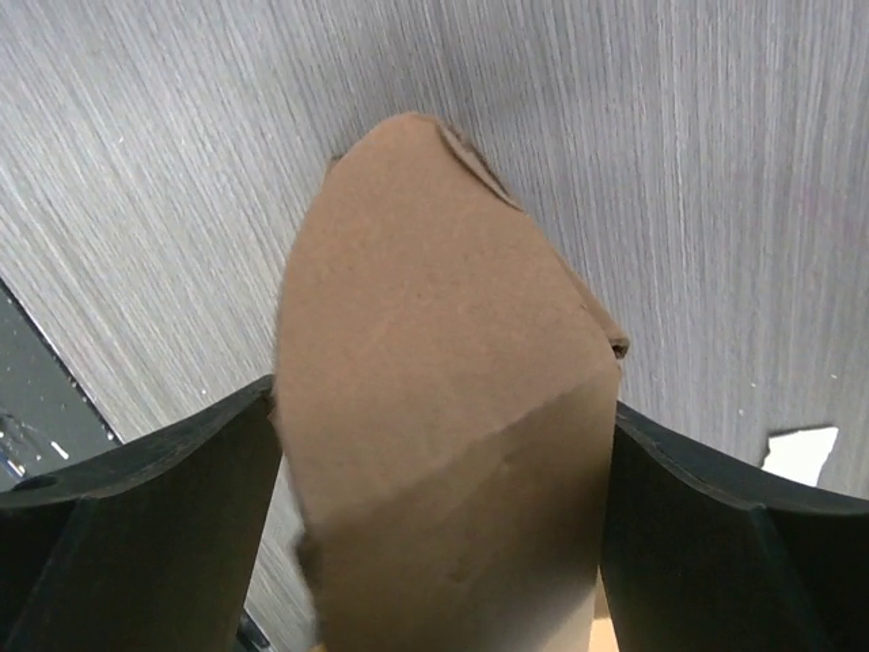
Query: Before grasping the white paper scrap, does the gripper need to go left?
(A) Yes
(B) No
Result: B
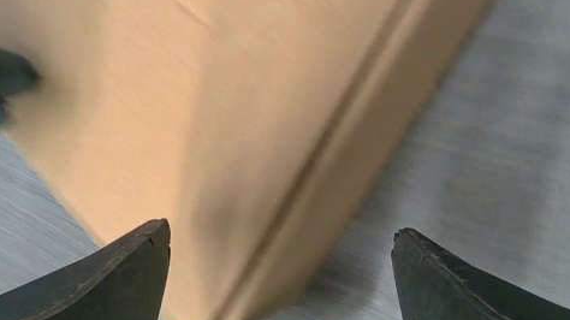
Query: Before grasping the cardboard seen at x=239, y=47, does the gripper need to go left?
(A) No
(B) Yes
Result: B
